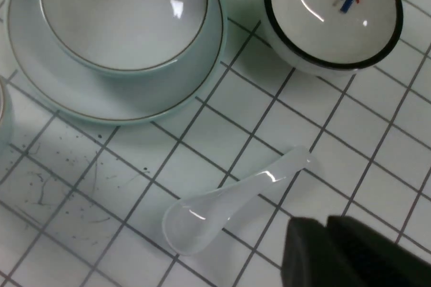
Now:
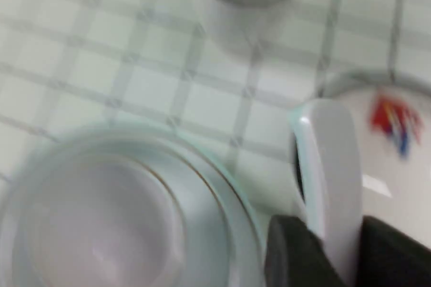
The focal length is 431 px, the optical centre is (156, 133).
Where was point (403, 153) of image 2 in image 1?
[344, 8]
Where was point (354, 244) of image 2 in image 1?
on the gripper
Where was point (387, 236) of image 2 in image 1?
on the gripper
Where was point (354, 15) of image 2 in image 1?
out of view
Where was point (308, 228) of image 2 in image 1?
on the gripper
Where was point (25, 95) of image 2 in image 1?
out of view
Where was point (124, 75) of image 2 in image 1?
out of view
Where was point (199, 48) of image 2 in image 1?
out of view
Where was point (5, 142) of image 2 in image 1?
out of view
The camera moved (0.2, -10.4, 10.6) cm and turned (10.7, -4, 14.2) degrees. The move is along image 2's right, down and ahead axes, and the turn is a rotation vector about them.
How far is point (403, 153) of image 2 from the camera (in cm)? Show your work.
Same point in image 1: (344, 8)
Lens distortion: small
Without the rotation = (344, 8) rotated by (-10.7, 4, -14.2) degrees = (345, 44)
Parallax in y = 44 - 153 = -109 px
Pixels from centre = 44 - 133 = -89 px
Depth = (focal length * move down - pixels from centre * move ahead) / parallax = (431 * (-10.4) - (-89) * 10.6) / (-109) = (-4482.4 - (-943.4)) / (-109) = -3539 / (-109) = 32.5 cm
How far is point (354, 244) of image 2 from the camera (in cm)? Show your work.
Same point in image 1: it moves with the camera, so can't triangulate
Depth ≈ 11.1 cm
